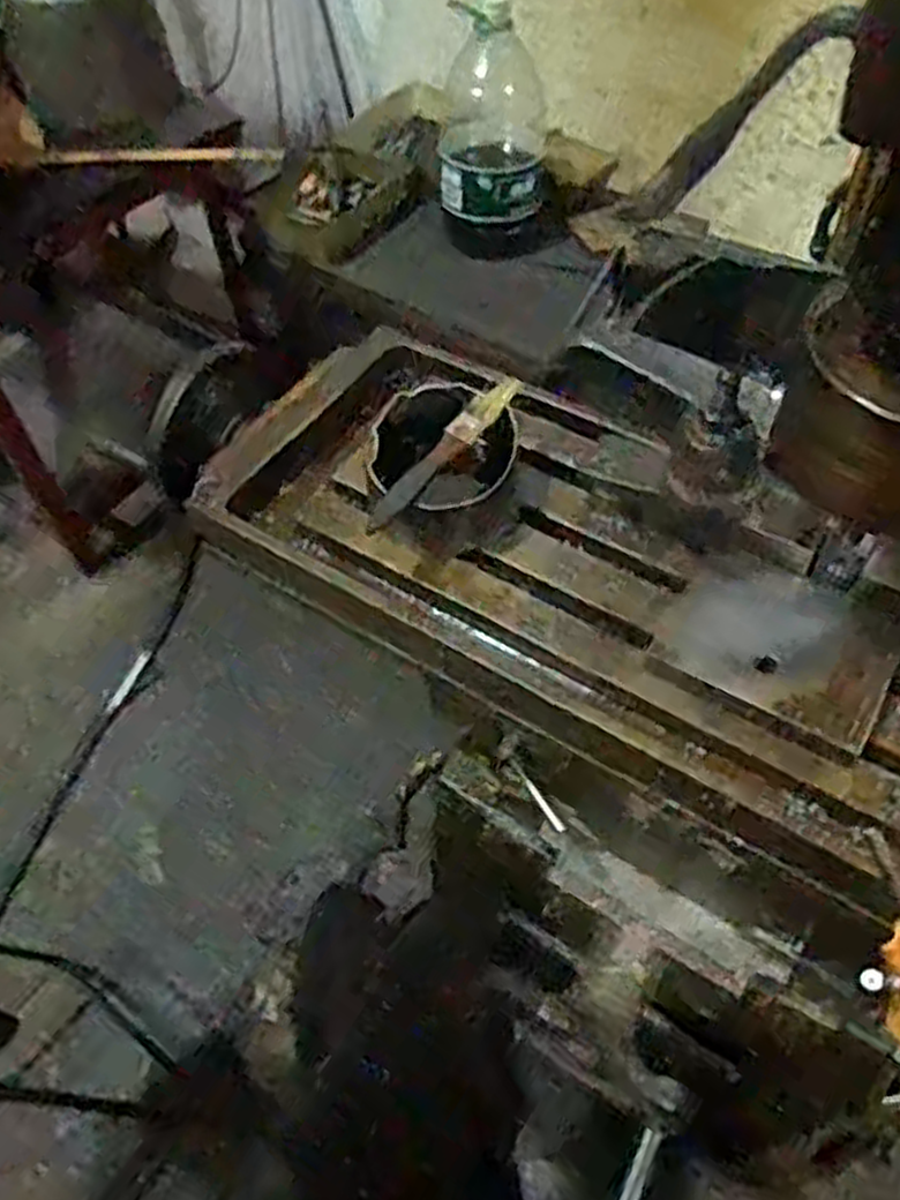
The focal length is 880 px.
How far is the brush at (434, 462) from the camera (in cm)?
58.7
